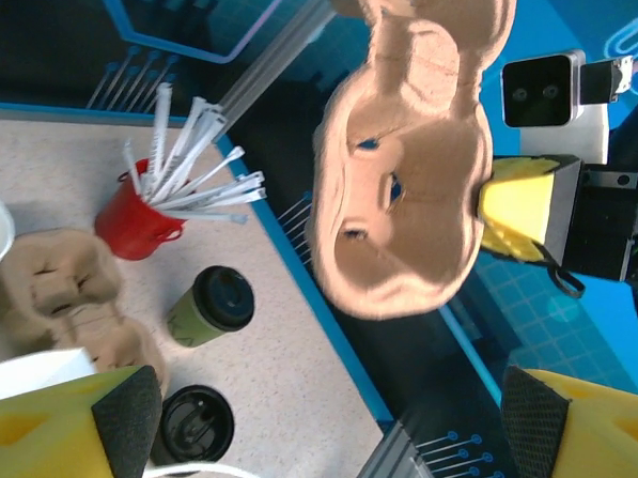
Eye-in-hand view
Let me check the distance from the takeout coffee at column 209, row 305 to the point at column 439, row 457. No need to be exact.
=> Looks like 23 inches.
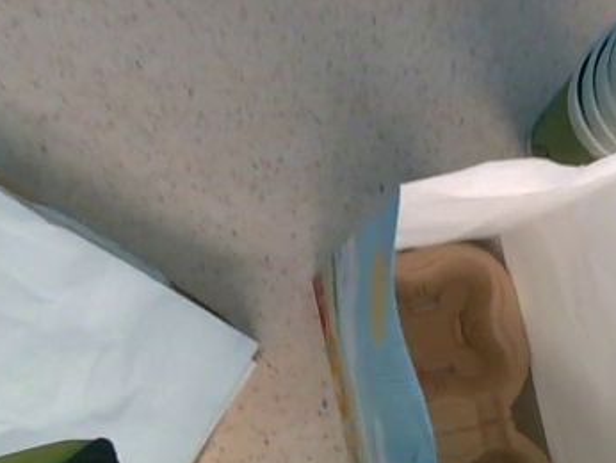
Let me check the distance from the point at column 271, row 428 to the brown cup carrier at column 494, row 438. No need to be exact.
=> Looks like 5 inches.
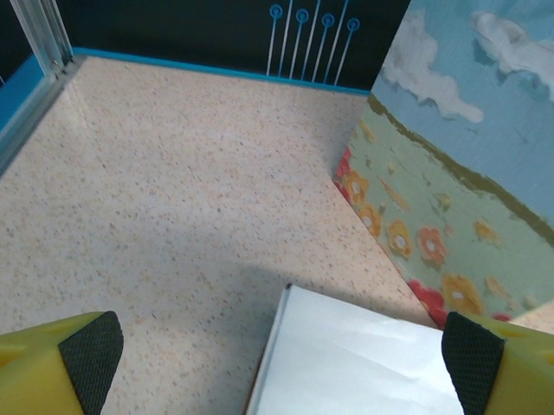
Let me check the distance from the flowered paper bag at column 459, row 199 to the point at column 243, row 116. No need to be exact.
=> Looks like 11 inches.
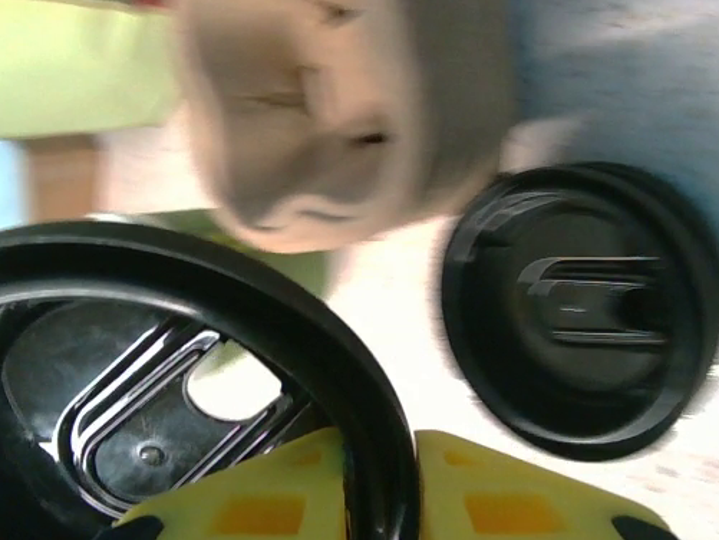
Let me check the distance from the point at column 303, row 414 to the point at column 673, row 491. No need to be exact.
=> Looks like 7 inches.
